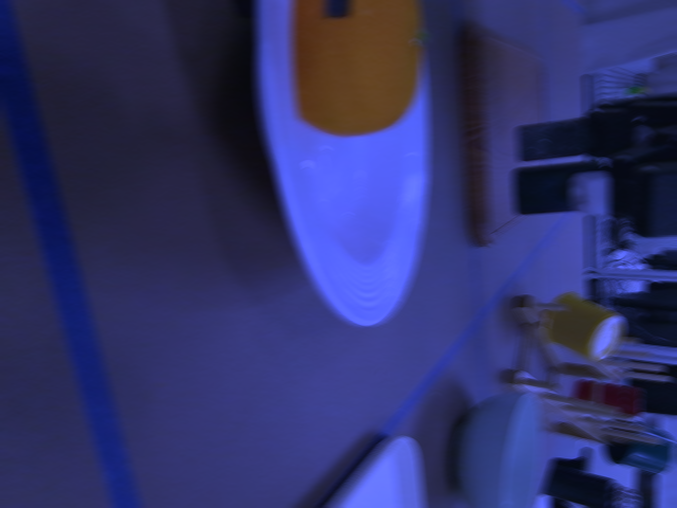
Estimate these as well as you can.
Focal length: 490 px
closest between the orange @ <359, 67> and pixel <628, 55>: The orange @ <359, 67>
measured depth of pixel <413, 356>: 38.8cm
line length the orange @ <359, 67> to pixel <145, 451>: 16.9cm
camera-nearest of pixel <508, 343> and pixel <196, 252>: Pixel <196, 252>
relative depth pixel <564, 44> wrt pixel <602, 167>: 63.5cm
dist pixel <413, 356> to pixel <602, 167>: 19.9cm
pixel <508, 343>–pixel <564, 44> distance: 60.2cm
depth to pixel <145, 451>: 18.9cm
